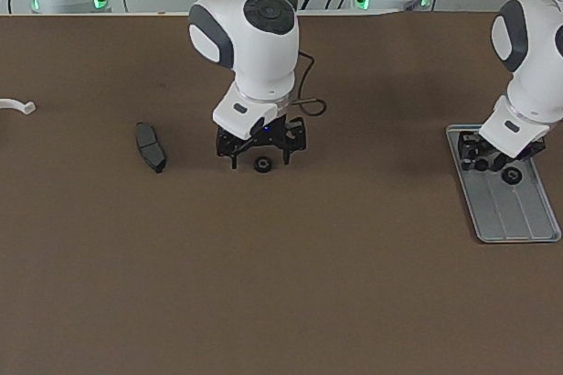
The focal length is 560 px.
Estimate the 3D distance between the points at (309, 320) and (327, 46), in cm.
58.8
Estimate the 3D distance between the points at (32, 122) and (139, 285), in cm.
39.3
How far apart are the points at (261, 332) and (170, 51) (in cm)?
60.2
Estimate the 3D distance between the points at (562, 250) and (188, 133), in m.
0.67
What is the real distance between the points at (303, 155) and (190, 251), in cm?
27.4
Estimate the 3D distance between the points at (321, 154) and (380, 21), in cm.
38.4
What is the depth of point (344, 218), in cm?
95.9
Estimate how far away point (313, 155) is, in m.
1.03
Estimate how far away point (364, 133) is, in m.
1.07
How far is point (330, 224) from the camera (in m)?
0.95
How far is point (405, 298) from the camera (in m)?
0.88
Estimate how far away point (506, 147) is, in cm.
81.8
